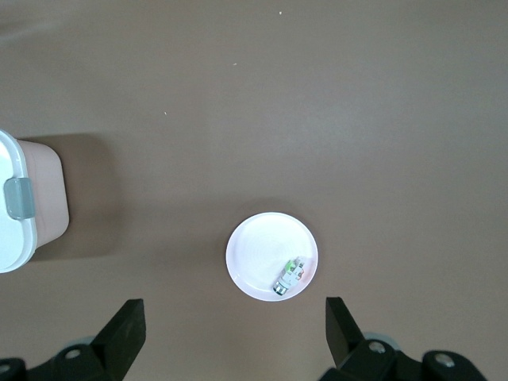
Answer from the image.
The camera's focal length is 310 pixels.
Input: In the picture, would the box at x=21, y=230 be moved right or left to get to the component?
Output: right
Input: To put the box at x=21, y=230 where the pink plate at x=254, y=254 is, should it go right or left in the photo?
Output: right
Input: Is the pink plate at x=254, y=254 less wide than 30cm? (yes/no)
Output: yes
